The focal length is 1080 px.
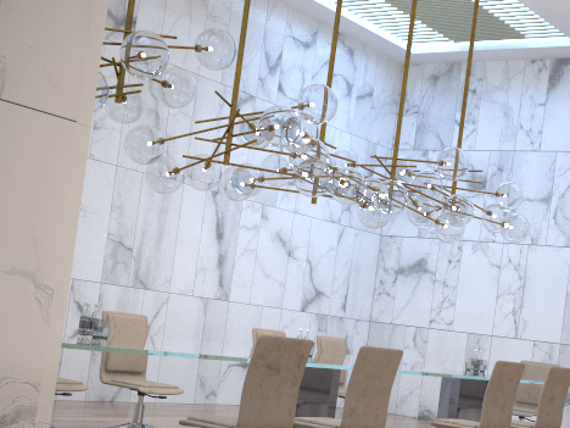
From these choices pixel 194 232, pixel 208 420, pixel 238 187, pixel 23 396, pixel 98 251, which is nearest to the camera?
pixel 23 396

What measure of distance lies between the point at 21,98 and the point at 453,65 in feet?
47.6

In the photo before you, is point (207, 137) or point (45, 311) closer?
point (45, 311)

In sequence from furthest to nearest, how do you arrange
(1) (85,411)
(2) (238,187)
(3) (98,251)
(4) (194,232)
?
(4) (194,232), (3) (98,251), (1) (85,411), (2) (238,187)

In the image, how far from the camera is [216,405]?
12.9 meters

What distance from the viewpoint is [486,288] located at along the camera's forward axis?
563 inches

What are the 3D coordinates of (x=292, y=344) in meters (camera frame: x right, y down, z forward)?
(0.05, 0.76, 6.29)

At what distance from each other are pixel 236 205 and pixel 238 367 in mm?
1985

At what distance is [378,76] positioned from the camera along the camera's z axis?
15.3 m

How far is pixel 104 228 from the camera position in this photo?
38.1 feet

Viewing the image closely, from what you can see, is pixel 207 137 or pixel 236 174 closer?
pixel 236 174

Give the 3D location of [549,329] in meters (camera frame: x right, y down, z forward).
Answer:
(3.41, 1.48, 13.61)

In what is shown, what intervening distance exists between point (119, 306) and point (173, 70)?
187 inches

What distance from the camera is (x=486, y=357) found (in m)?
14.1

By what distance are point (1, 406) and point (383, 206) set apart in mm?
7132

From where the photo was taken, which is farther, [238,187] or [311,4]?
[311,4]

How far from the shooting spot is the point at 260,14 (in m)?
13.4

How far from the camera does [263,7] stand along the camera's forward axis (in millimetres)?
13434

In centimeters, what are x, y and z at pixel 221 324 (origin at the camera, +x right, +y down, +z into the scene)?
(-76, 133, 1303)

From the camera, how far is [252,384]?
6.14 metres

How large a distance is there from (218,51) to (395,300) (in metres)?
8.41

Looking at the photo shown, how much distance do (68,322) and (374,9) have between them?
5926mm

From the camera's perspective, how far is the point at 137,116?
770cm
